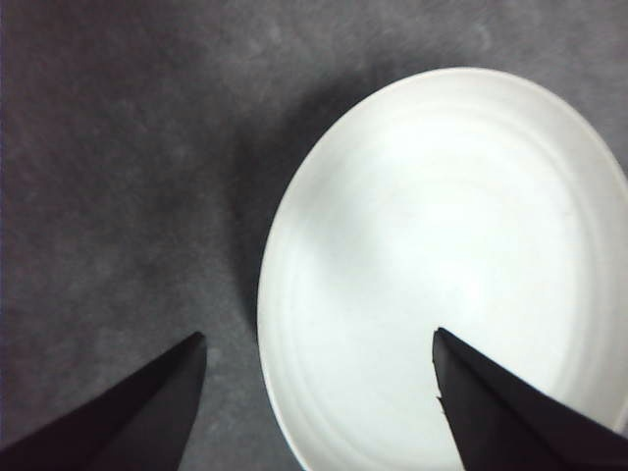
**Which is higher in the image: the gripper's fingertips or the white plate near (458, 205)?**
the white plate near (458, 205)

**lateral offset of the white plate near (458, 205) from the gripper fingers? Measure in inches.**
right: 3

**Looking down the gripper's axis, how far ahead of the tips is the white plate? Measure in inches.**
4

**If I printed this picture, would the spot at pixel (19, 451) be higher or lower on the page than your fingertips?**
lower

